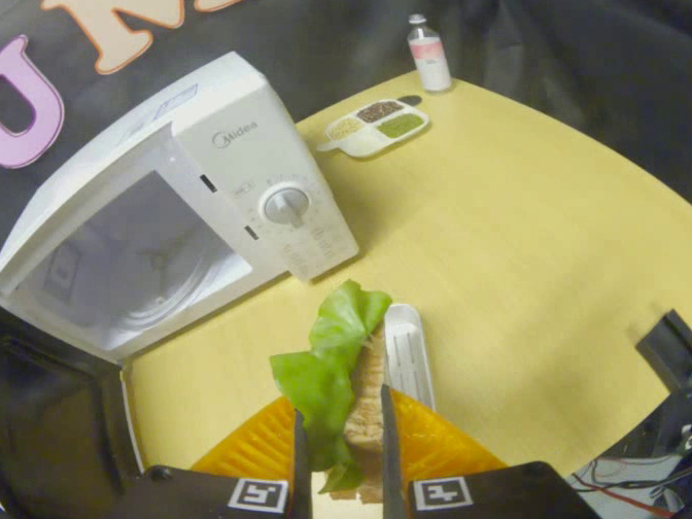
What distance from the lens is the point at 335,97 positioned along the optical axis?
2.101ft

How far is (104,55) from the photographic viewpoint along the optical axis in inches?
13.88

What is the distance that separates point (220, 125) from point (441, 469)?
0.847 feet

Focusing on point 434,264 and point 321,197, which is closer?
point 321,197

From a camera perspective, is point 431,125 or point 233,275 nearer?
point 233,275

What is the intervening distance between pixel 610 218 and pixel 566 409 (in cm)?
25.0

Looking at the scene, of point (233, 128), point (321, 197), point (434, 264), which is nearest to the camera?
point (233, 128)

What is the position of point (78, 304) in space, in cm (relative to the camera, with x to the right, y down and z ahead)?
(-39.5, 7.6, 36.7)

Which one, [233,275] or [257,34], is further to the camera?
[257,34]

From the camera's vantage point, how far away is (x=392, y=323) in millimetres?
318

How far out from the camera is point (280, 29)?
477 mm

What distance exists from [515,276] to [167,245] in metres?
0.48

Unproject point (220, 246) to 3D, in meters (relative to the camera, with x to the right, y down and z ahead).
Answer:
(-0.165, -0.019, 0.414)

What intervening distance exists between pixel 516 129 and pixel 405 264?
0.32m

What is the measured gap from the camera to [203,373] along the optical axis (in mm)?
372

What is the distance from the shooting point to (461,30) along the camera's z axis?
588 mm

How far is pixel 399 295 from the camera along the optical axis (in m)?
0.35

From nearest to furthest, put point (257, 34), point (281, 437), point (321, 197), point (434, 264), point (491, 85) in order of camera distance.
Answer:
point (281, 437) → point (321, 197) → point (434, 264) → point (257, 34) → point (491, 85)

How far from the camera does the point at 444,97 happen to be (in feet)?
1.78

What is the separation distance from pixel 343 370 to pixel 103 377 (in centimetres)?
42.1

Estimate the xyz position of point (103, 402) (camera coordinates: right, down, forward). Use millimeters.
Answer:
(-319, 215, 309)

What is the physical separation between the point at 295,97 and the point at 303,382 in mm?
658

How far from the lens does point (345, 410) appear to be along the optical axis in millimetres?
119
